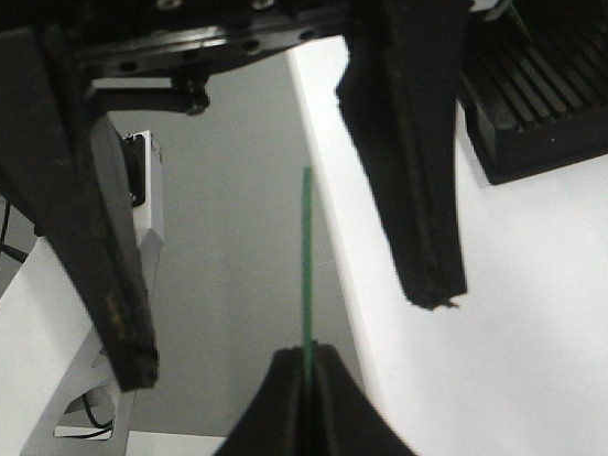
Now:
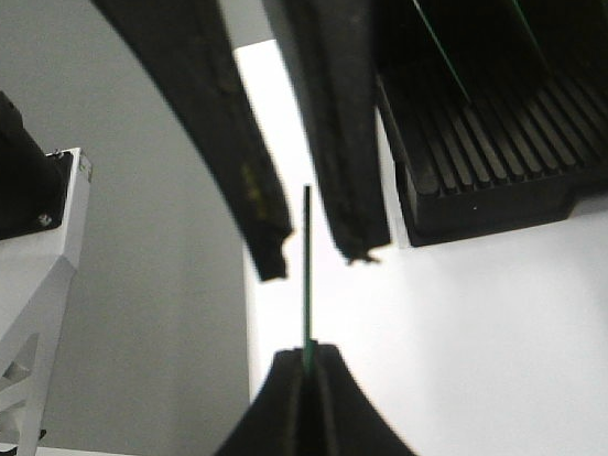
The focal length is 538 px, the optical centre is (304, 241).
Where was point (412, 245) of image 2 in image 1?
[491, 183]
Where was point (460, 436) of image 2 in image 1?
[571, 346]
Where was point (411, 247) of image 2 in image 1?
[490, 185]
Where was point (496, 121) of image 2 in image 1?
[562, 57]
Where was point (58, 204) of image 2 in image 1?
[140, 184]
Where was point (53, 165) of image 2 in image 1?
[129, 149]
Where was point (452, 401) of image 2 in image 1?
[556, 317]
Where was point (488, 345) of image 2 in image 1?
[584, 264]
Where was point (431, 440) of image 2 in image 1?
[542, 352]
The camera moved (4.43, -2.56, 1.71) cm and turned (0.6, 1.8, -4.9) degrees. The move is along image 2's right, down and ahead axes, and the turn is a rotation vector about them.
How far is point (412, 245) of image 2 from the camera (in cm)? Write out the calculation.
Same point in image 1: (491, 183)
Lens distortion: small
Corrected for the turn = (491, 183) rotated by (-0.6, -1.8, 4.9) degrees = (476, 205)
Shift in x = 476 - 412 = 64 px
Pixels from centre = 476 - 304 = 172 px
Depth = (focal length * move right - pixels from centre * move ahead) / shift = (538 * 4.43 - 172 * 1.71) / 64 = (2383.34 - 294.12) / 64 = 2089.22 / 64 = 32.6 cm
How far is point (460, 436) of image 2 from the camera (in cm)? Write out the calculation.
Same point in image 1: (571, 346)
Lens distortion: small
Corrected for the turn = (571, 346) rotated by (-0.6, -1.8, 4.9) degrees = (541, 372)
Shift in x = 541 - 460 = 81 px
Pixels from centre = 541 - 304 = 237 px
Depth = (focal length * move right - pixels from centre * move ahead) / shift = (538 * 4.43 - 237 * 1.71) / 81 = (2383.34 - 405.27) / 81 = 1978.07 / 81 = 24.4 cm
